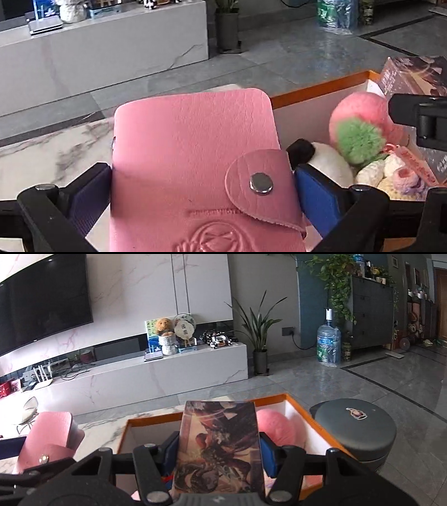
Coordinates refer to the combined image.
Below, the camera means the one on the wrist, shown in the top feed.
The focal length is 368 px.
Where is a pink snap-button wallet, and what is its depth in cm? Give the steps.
Location: (198, 177)
Opposite edges: (111, 187), (294, 181)
Size in pixels = √((294 - 111)² + (187 - 181)²) = 183 px
Physical size ≈ 6.8 cm
Depth = focal length × physical size / size in pixels = 368 × 6.8 / 183 = 13.7 cm
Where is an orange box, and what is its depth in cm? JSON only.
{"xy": [321, 87], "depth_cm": 40.5}
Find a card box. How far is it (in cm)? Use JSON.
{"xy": [421, 78], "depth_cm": 18.4}
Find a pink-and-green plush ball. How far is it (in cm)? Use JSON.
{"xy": [363, 127], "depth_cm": 33.4}
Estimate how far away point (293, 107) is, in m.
0.397
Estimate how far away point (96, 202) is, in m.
0.118
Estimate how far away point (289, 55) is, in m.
1.865
